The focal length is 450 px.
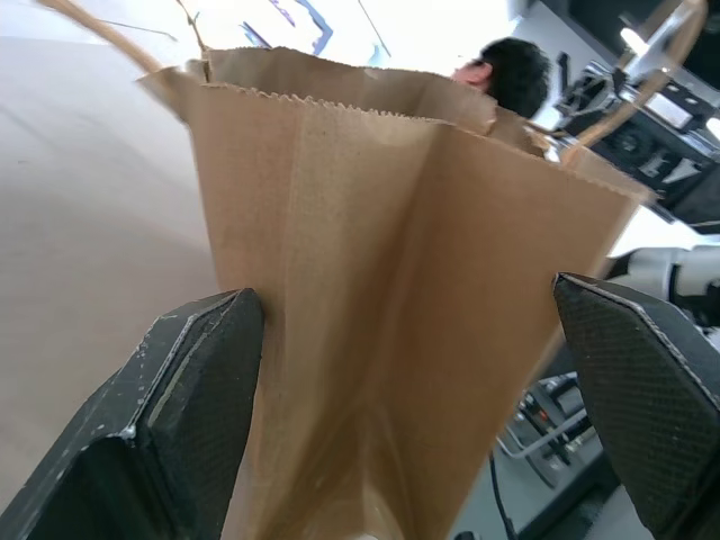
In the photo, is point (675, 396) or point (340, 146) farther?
point (340, 146)

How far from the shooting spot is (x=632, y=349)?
7.1 cm

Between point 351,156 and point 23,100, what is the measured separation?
0.735ft

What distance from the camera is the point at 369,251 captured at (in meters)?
0.110

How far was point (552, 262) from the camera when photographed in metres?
0.104

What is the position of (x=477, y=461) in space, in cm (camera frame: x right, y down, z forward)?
(3.3, 5.5, 12.5)

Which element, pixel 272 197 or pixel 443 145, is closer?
pixel 272 197

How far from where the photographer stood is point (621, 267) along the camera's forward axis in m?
0.364

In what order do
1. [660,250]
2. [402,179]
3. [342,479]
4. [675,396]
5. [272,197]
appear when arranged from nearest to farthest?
[675,396], [272,197], [402,179], [342,479], [660,250]

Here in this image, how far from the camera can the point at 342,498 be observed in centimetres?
13.8

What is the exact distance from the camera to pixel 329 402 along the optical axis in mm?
122

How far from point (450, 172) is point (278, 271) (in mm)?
53

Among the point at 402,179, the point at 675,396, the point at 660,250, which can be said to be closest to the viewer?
the point at 675,396

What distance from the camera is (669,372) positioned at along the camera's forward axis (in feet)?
0.206

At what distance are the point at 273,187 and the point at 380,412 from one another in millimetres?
85

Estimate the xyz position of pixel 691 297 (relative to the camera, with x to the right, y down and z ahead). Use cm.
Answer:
(24.5, 2.0, 32.7)

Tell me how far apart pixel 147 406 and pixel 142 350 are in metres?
0.011

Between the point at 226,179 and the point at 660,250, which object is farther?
the point at 660,250

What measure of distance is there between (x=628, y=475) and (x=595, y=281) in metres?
0.037

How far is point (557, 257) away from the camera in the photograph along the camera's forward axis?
104 mm

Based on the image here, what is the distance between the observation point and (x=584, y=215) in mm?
100

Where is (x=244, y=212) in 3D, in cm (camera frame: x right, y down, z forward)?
(-2.3, -1.2, 8.8)

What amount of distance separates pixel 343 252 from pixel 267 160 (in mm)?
29
